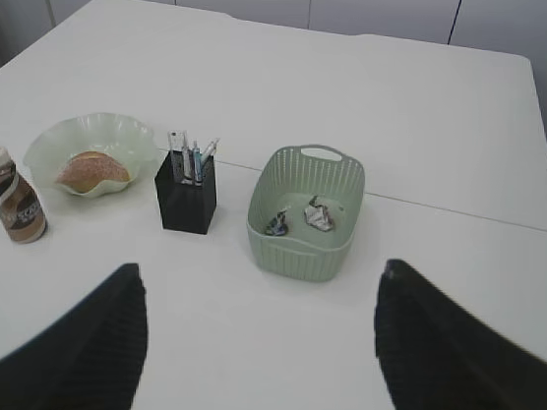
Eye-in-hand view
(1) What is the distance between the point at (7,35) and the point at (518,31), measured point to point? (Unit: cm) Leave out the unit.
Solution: 172.4
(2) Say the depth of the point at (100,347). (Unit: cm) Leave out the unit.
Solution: 8.9
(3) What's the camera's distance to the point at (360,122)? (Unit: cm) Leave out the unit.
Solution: 99.4
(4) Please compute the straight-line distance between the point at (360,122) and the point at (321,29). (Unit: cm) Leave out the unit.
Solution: 48.8
